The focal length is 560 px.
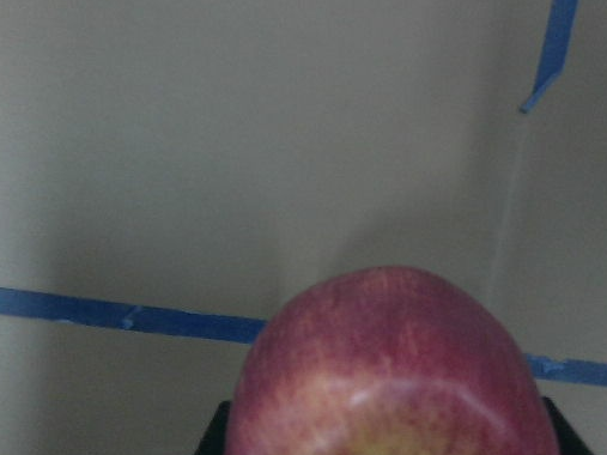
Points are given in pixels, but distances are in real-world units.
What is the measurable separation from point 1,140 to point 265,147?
0.086 meters

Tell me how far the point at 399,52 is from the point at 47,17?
4.50 inches

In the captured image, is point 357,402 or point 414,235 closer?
point 357,402

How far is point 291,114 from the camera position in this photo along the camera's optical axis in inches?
7.52

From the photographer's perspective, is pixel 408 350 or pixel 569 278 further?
pixel 569 278

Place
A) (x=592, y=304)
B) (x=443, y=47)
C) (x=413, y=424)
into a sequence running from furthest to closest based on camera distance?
1. (x=592, y=304)
2. (x=443, y=47)
3. (x=413, y=424)

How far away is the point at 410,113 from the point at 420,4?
3.6cm

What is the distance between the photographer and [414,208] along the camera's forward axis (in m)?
0.199

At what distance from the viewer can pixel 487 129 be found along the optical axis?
19.4 cm

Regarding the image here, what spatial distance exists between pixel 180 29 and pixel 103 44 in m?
0.025

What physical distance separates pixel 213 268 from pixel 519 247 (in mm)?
112

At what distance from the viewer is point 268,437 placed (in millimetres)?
128

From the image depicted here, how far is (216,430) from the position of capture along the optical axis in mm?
141

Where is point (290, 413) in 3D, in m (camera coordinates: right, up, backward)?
(-0.003, -0.042, -0.128)

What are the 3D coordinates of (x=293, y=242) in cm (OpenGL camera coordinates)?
(-0.3, -0.5, -20.0)

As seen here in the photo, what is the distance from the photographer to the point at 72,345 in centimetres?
20.4

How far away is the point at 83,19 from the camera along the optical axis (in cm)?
18.3

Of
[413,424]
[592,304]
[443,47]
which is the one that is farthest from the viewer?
[592,304]

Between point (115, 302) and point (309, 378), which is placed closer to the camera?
point (309, 378)

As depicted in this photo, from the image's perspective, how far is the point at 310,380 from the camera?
5.12 inches

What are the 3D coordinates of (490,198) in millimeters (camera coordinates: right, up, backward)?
(68, 11, -199)

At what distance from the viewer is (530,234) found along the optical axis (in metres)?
0.202
